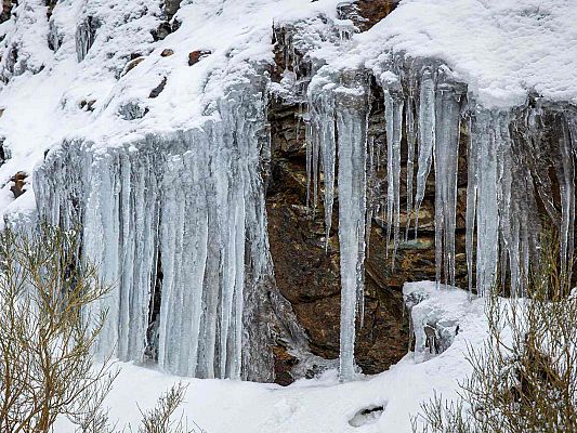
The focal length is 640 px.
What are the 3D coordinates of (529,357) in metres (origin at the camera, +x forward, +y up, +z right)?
(5.47, -1.22, 2.08)

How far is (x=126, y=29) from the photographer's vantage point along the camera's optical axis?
1468cm

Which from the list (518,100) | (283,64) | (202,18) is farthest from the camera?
(202,18)

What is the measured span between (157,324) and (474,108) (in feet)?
20.8

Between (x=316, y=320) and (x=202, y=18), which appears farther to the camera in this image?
(x=202, y=18)

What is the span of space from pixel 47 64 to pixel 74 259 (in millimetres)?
8585

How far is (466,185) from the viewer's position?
831cm

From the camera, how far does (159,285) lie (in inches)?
417

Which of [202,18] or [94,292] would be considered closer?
[94,292]

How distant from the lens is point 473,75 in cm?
780

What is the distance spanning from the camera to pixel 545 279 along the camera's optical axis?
5.37 m

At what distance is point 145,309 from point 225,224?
6.30 feet

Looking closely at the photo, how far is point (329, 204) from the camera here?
28.4ft

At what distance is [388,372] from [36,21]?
50.7ft

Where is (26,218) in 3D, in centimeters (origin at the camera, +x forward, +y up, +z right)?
(1225, -3, -500)

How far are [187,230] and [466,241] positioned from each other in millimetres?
4075

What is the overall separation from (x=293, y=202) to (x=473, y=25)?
3453mm

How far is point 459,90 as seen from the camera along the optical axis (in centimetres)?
789

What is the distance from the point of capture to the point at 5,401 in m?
5.94

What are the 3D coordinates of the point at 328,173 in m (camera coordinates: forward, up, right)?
(8.60, 0.58, 0.54)

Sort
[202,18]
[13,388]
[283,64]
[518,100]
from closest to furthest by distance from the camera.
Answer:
[13,388] < [518,100] < [283,64] < [202,18]

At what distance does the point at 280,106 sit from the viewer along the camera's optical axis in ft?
29.6
